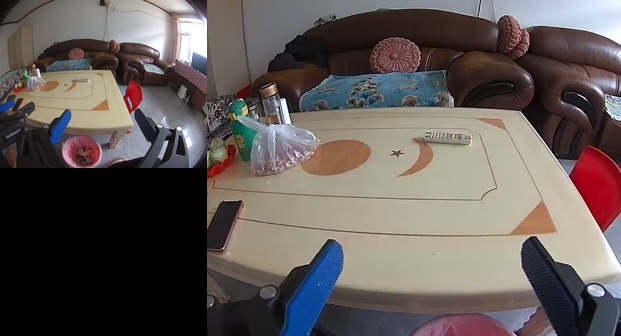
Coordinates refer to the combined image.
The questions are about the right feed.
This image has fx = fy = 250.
The camera is separated from the table located at (394, 239) by 1.4 feet.
The camera sees the spot at pixel (479, 305) at a depth of 1.1 feet.
The range from the camera to the spot at pixel (554, 96) is 4.1 feet.
Comparing the spot at pixel (371, 257) with the spot at pixel (508, 50), the nearer to the camera is the spot at pixel (371, 257).
